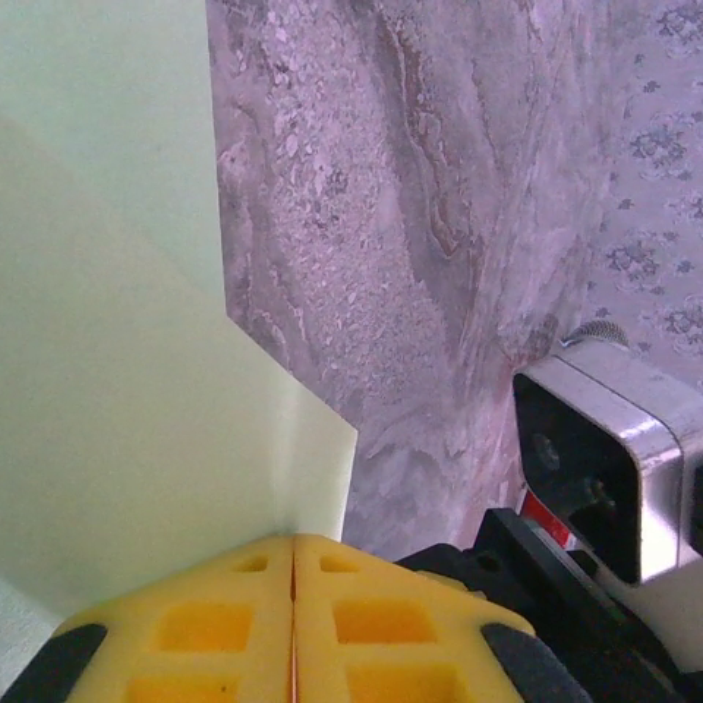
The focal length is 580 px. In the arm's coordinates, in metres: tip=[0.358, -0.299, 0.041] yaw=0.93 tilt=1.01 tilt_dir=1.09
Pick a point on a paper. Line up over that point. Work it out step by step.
Paper: pixel (27, 368)
Spot straight below the gripper: (177, 520)
Gap right in the picture ~ -0.031 m
Gap up in the picture ~ 0.040 m
Picture right, in the arm's axes = (cos(yaw), sin(yaw)) = (cos(0.93), sin(0.93)) = (0.598, 0.802)
Picture up, in the arm's axes = (-sin(yaw), cos(yaw)) = (-0.802, 0.598)
Move = gap right * picture right + gap up * picture up = -0.031 * (0.598, 0.802) + 0.040 * (-0.802, 0.598) = (-0.051, -0.001) m
Goal = tip + move = (0.358, -0.299) + (-0.051, -0.001) = (0.307, -0.300) m
Distance to move = sqrt((-0.051)**2 + (-0.001)**2) = 0.051 m
Lined up already (within 0.02 m)? 0.051 >= 0.02, so no
